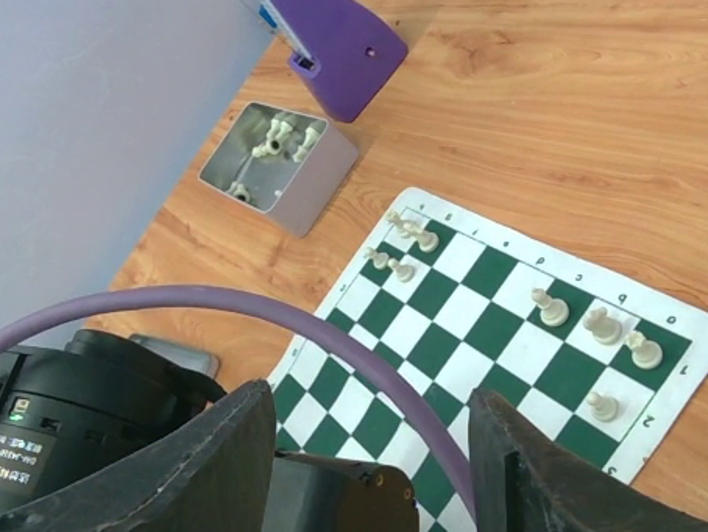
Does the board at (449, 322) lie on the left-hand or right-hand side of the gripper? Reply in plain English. Pretty sure it's right.
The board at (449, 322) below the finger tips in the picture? No.
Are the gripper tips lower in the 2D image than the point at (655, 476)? No.
